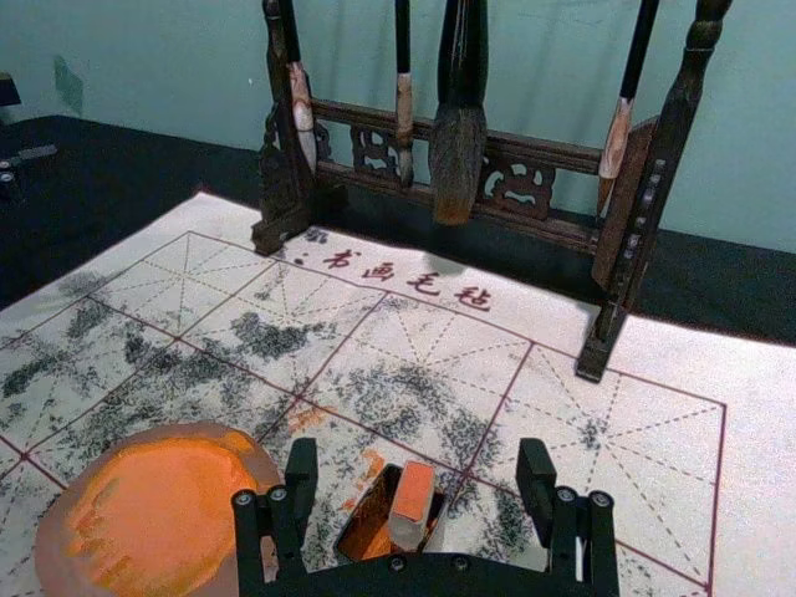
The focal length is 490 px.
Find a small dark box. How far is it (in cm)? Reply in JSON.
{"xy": [360, 532], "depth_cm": 18.0}
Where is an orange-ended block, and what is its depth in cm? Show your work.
Location: (412, 493)
Endpoints: (392, 502), (431, 509)
Size in the image = sqrt((431 - 392)^2 + (509 - 502)^2) = 40 px
Real size: about 1.2 cm
Depth = focal length * real size / size in the image = 490 * 1.2 / 40 = 14.7 cm
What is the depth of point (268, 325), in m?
0.32
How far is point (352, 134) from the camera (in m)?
0.33
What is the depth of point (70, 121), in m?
0.66
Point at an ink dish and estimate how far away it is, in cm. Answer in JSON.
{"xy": [156, 511], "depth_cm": 20.6}
